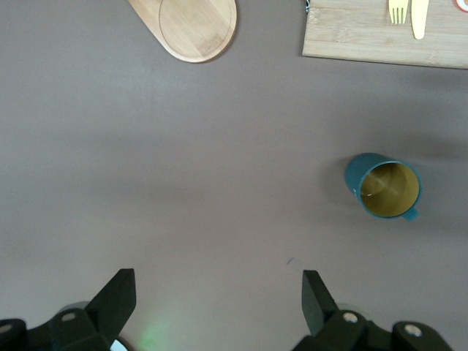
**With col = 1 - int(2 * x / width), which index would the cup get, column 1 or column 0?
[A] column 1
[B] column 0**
B

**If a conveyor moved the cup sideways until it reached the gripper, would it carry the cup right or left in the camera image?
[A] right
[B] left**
B

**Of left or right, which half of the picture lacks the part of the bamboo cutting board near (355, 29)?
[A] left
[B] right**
A

